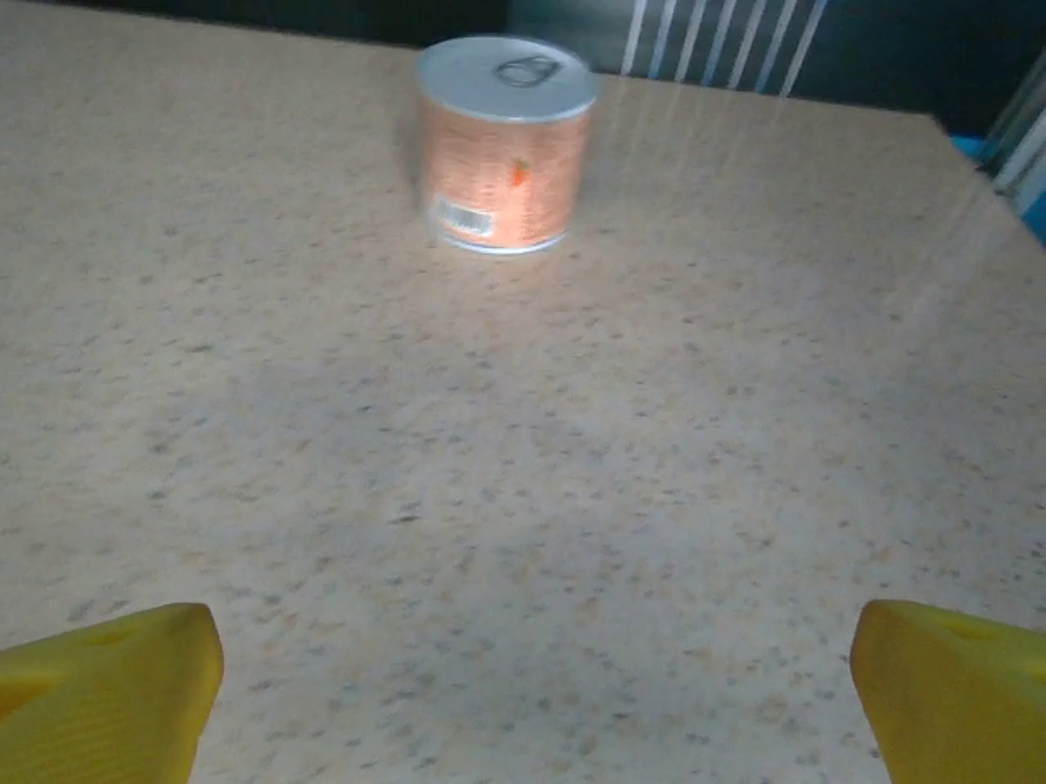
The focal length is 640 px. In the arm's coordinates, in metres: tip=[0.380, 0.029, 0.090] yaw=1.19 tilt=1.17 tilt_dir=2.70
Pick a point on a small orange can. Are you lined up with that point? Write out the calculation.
Small orange can: at (504, 146)
Spot straight below the gripper: (487, 755)
Offset right in the image ≈ -0.006 m (measured parallel to the ground, though from here the point appears right of the landing spot)
Offset up in the image ≈ 0.201 m
Image right, in the arm's axes = (cos(yaw), sin(yaw)) = (cos(1.19), sin(1.19)) = (0.372, 0.928)
Image up, in the arm's axes = (-sin(yaw), cos(yaw)) = (-0.928, 0.372)
Move = offset right * image right + offset up * image up = -0.006 * (0.372, 0.928) + 0.201 * (-0.928, 0.372) = (-0.189, 0.069) m
Goal = tip + move = (0.380, 0.029) + (-0.189, 0.069) = (0.191, 0.098) m
Length of the move = sqrt((-0.189)^2 + 0.069^2) = 0.201 m
Lined up (within 0.02 m)? 0.201 >= 0.02, so no
